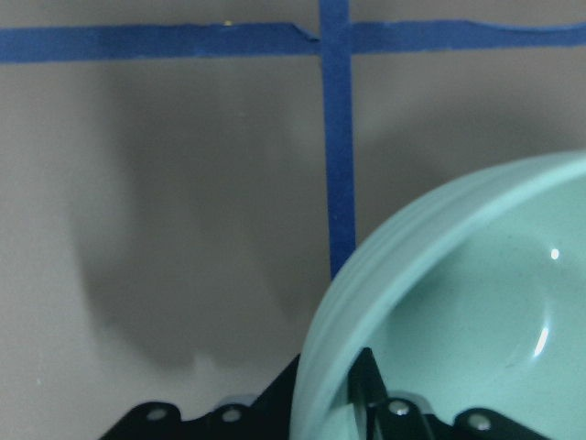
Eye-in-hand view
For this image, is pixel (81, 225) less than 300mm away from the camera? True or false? true
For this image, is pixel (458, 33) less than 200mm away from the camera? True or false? true
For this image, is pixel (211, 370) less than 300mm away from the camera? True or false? true
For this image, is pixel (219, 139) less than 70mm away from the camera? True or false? false
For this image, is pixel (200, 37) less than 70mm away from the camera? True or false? false
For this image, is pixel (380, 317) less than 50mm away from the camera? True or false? false
